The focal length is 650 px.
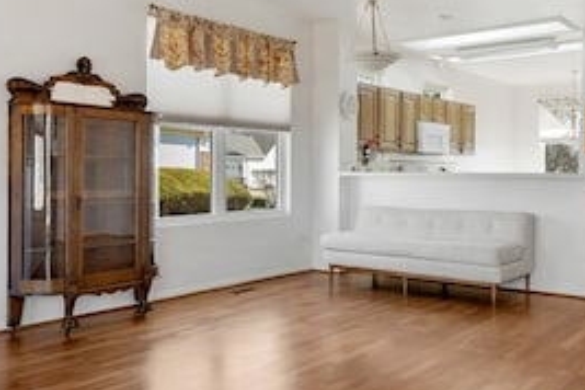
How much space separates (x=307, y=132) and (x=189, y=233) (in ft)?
5.97

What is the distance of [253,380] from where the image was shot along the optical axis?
139 inches

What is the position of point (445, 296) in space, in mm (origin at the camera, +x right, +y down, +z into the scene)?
(1381, 897, 5744)

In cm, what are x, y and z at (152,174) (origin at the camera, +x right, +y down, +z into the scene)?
(-106, -17, 519)

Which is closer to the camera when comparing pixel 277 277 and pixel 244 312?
pixel 244 312

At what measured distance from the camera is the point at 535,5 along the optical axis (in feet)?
19.1

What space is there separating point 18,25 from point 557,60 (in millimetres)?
6971

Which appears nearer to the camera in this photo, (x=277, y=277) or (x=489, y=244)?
(x=489, y=244)

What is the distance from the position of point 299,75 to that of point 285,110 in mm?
388

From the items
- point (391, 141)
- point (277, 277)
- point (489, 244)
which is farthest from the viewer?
point (391, 141)

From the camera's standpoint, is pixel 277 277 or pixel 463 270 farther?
pixel 277 277

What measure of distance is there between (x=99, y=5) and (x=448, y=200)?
3561 millimetres

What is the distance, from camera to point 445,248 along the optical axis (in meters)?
5.50

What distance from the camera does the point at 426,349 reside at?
4.05m

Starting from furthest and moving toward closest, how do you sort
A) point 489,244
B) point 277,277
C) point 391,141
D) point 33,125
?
point 391,141 > point 277,277 > point 489,244 > point 33,125

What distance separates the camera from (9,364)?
3946mm

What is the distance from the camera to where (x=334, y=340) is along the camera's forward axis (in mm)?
4299

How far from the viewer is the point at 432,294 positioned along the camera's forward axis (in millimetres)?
5890

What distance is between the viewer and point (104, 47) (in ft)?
16.9

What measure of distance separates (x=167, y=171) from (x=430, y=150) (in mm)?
4558

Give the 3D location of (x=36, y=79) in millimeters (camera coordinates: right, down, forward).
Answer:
(-1779, -821, 4784)

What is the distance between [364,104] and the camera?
7.89 metres

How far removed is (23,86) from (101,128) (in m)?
0.58
